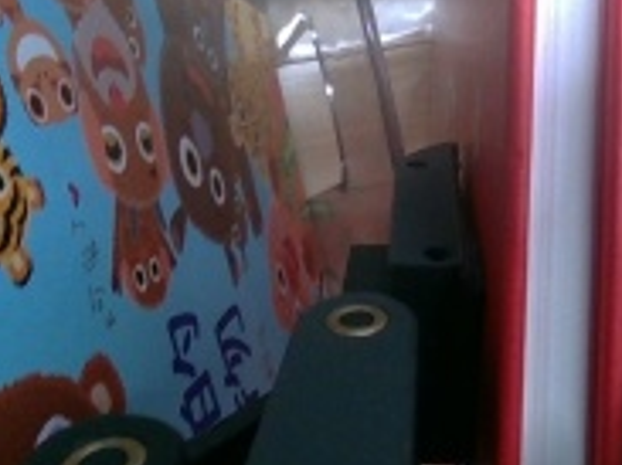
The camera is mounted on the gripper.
depth to point (x=603, y=378) (cm): 6.6
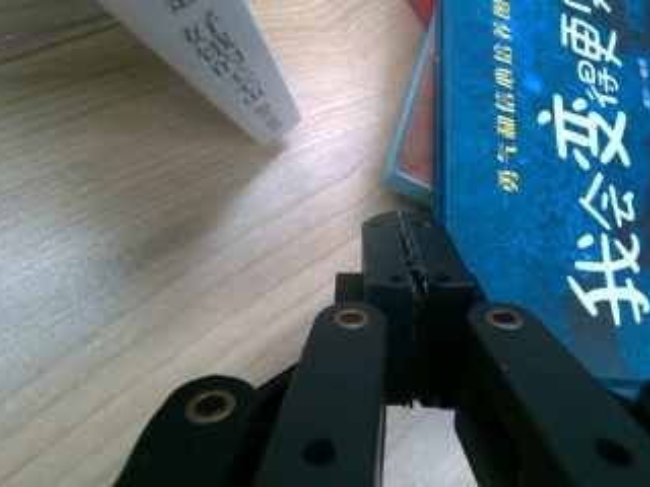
depth to the wooden table at (x=78, y=254) (cm): 12.1
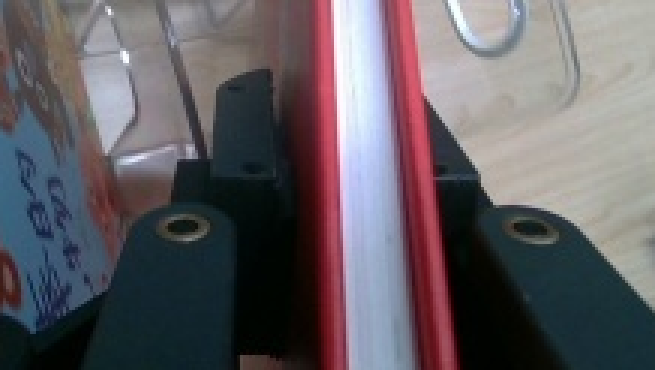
depth to point (x=214, y=58) (cm): 35.5
